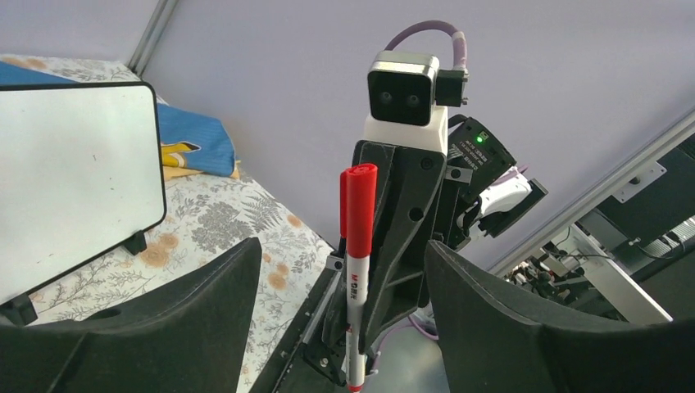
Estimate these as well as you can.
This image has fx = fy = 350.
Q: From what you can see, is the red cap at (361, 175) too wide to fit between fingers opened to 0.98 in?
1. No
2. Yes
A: 1.
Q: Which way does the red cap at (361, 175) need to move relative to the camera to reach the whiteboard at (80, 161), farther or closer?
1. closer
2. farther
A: 2.
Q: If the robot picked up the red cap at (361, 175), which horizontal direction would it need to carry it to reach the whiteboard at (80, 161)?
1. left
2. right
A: 1.
